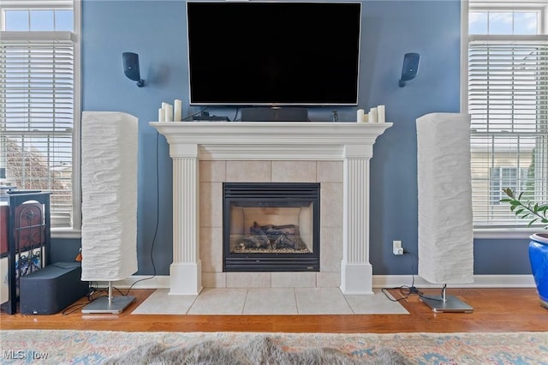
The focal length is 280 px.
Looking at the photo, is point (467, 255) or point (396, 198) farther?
point (396, 198)

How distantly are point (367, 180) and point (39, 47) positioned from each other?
2.97m

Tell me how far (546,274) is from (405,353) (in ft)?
4.37

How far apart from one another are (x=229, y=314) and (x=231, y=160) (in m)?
1.15

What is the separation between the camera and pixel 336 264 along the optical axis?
2.31m

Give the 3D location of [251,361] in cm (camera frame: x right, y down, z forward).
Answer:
(-11, 87, 137)

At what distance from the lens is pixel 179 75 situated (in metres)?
2.36

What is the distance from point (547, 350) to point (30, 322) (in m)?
3.05

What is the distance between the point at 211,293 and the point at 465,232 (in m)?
1.89

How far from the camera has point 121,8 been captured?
7.69 ft

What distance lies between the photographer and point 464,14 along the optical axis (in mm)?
2350

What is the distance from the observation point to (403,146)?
7.77ft

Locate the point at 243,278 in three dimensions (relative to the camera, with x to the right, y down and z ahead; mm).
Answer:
(-250, 791, 2305)

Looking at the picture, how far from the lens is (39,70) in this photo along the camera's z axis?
2398 millimetres

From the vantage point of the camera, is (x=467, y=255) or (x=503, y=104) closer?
(x=467, y=255)

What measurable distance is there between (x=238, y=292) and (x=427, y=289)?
5.11 feet

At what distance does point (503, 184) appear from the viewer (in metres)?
2.46

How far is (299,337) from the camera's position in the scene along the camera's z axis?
1587mm

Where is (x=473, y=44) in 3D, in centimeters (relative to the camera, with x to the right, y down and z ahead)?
(172, -119, 241)

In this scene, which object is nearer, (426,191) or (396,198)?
(426,191)

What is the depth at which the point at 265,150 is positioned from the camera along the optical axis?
227 cm
